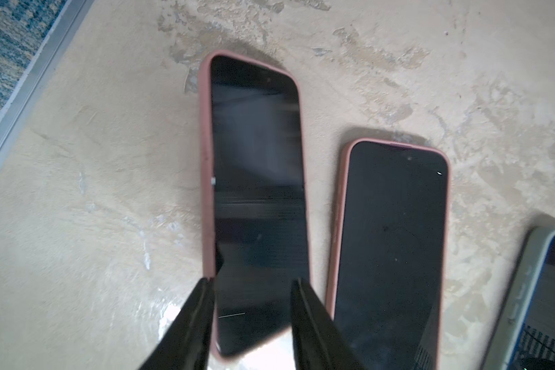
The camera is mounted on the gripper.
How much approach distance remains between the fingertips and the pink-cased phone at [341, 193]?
0.061 meters
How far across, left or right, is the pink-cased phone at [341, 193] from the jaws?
right: 0.055 meters
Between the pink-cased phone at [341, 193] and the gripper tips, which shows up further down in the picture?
the gripper tips
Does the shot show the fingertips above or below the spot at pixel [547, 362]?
above
